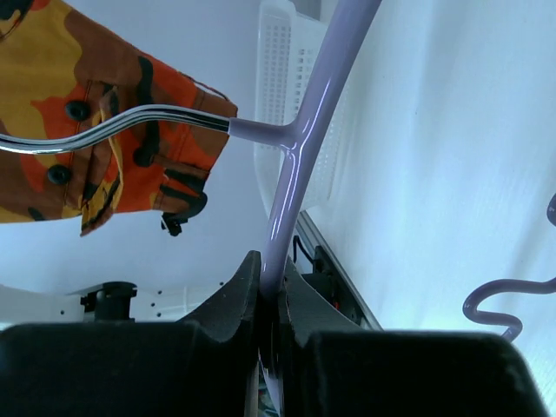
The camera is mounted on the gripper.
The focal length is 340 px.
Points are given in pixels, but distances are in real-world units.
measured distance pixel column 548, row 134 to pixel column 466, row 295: 145 millimetres
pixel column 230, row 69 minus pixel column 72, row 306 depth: 172 millimetres
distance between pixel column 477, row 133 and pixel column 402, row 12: 179 millimetres
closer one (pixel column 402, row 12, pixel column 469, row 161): Pixel column 469, row 161
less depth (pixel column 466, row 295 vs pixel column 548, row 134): Pixel column 548, row 134
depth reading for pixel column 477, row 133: 273 millimetres
